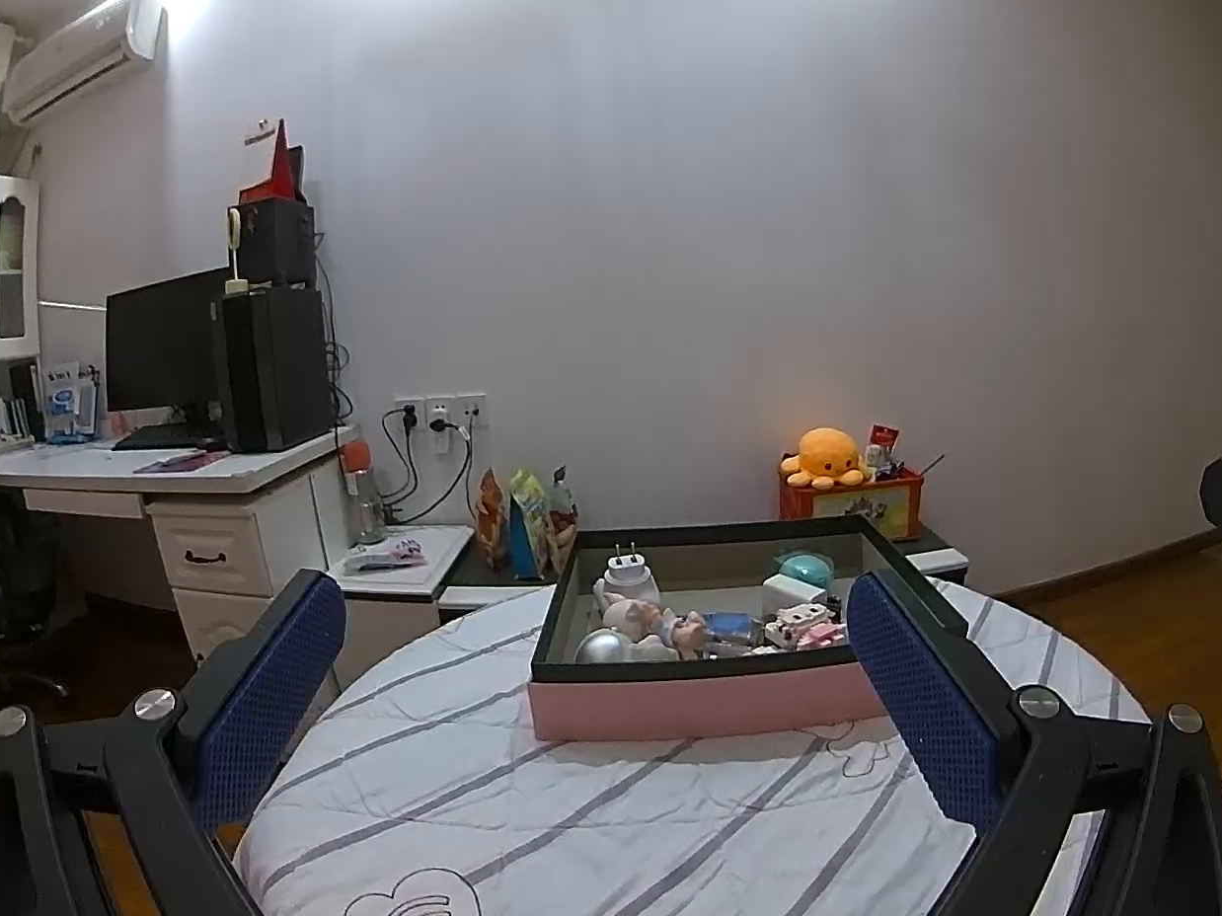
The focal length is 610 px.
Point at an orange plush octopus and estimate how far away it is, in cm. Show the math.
Pixel: (827, 453)
Opposite edges: (822, 428), (822, 491)
Size in the image = 491 - 428 = 63 px
True size ≈ 14.3 cm
Depth = focal length × true size / size in the image = 610 × 14.3 / 63 = 138.5 cm
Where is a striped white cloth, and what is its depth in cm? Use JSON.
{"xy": [459, 872], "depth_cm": 22.3}
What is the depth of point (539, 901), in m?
0.205
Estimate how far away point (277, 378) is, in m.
1.240
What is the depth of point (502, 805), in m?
0.275
